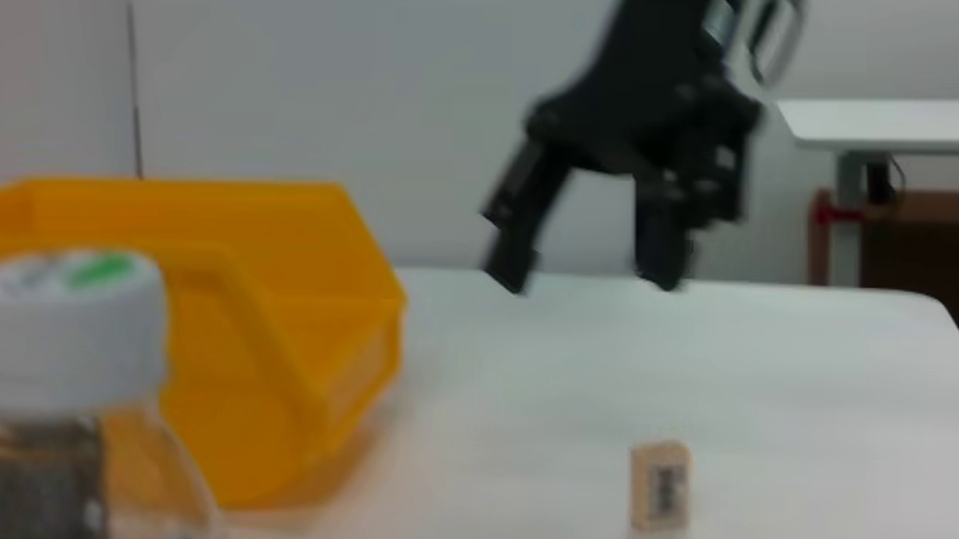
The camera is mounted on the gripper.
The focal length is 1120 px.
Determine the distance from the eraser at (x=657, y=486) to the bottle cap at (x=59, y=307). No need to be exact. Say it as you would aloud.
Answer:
thirty-three centimetres
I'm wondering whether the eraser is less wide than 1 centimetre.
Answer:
no
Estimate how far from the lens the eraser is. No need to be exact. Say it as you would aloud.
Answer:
forty-four centimetres
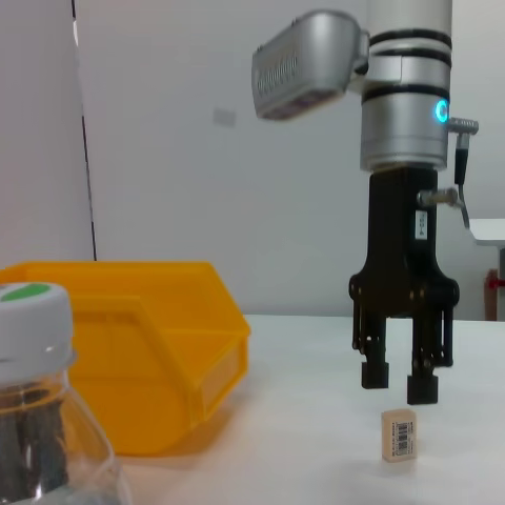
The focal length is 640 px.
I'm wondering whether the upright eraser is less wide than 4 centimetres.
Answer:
yes
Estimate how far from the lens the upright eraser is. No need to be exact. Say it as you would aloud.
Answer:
forty-two centimetres
